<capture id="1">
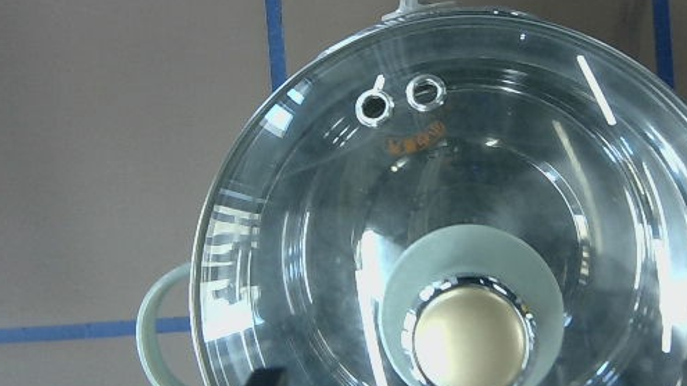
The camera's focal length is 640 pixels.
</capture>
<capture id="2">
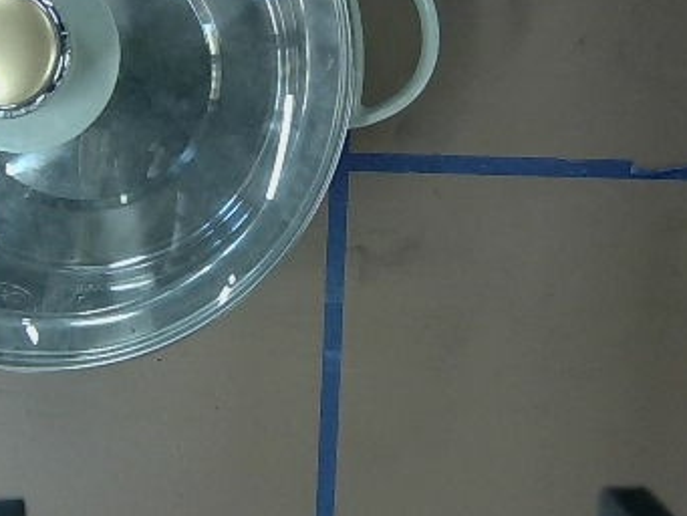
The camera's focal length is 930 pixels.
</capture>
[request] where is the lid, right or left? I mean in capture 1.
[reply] Right
